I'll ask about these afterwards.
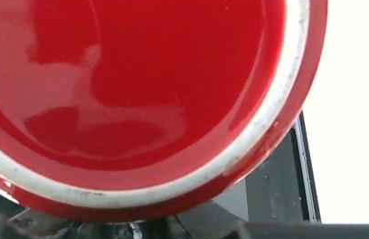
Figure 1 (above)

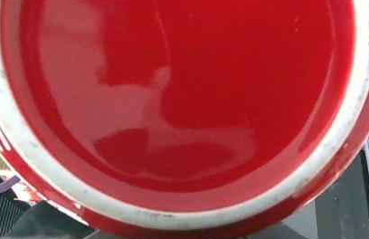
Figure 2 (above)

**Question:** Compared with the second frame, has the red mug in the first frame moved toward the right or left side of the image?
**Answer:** left

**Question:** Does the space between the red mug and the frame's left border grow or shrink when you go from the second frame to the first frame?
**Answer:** shrink

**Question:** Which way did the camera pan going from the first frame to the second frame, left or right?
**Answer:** left

